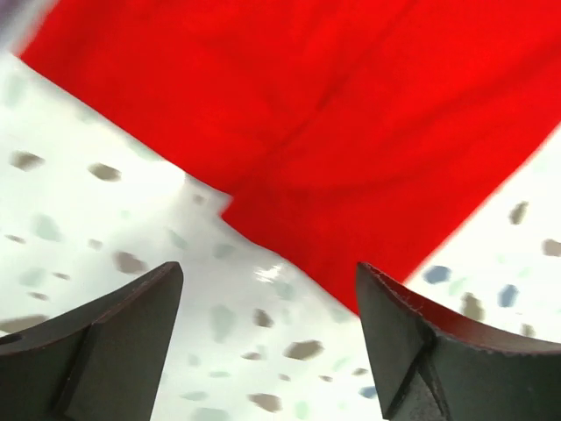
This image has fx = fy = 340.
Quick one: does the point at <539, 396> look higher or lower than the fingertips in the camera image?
lower
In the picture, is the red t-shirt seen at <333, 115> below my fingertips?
no
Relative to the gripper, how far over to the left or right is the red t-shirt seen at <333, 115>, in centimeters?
3.3 cm to the right
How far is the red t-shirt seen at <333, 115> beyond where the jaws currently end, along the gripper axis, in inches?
around 2.9 in
